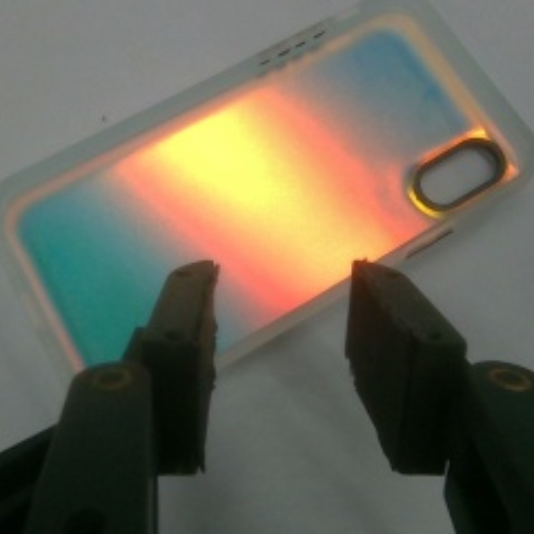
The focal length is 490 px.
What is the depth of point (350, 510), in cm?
13.0
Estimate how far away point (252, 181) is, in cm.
14.7
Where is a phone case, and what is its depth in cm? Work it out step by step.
Position in the image: (290, 172)
Edge pixels: (34, 311), (489, 82)
Apparent size = √((489 - 34)² + (311 - 82)²) = 509 px
Actual size ≈ 15.9 cm
Distance = focal length · actual size / apparent size = 490 · 15.9 / 509 = 15.3 cm
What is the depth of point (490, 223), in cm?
14.8
